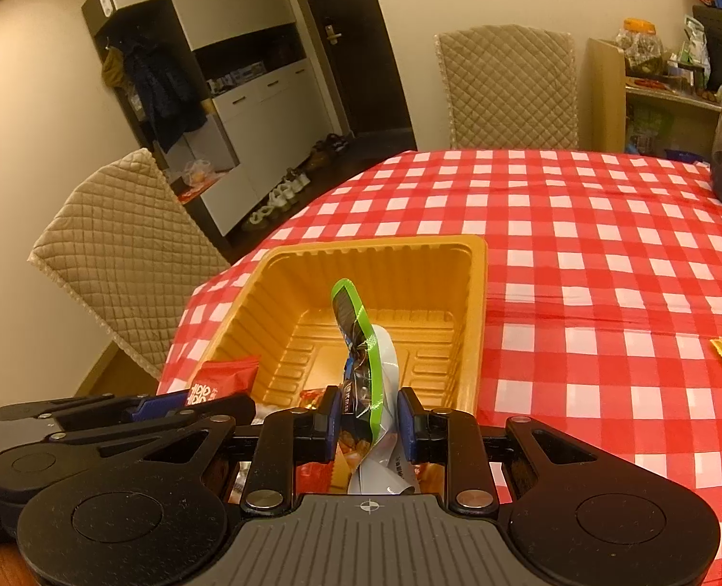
Please determine whether the spot at (610, 275) is closer to the camera than the spot at (127, 272). Reply YES or NO.
YES
Please determine whether the green-edged snack pouch located at (365, 343) is closer to the camera than the spot at (613, 113). Reply YES or NO.
YES
Please determine whether the spot at (205, 233) is closer to the camera than the spot at (350, 55). Reply YES or NO.
YES
Length of the straight line joining the spot at (610, 275) and the spot at (613, 113)?
Just about 86 cm.
Check whether the distance from the camera to the spot at (386, 81) exceeds 150 cm. Reply YES or NO.
YES
